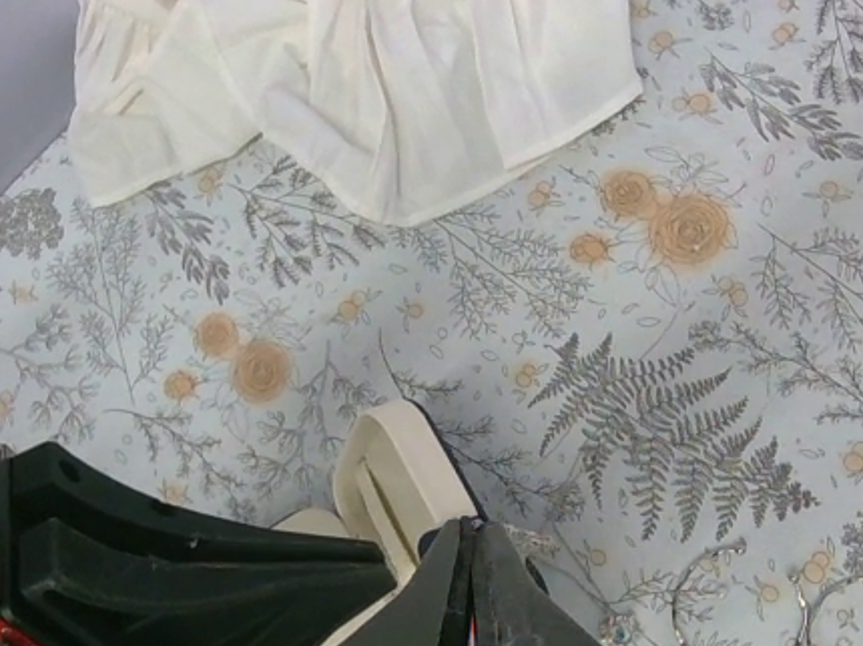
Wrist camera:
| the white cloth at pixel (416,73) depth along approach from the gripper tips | 376 mm |
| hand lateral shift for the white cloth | 37 mm to the left |
